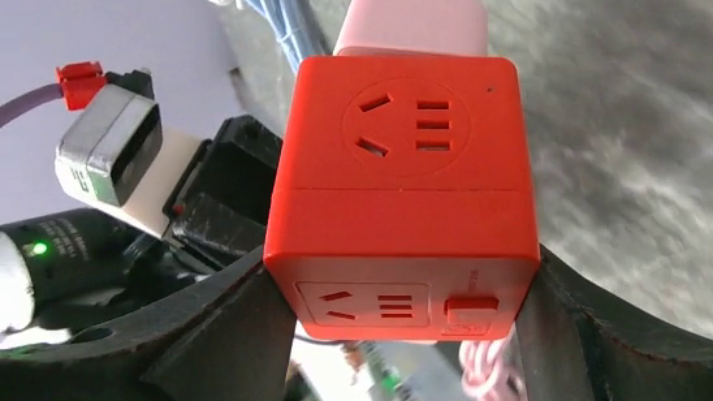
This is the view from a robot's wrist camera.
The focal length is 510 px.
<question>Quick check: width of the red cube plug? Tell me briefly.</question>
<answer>Somewhere near 0.058 m.</answer>
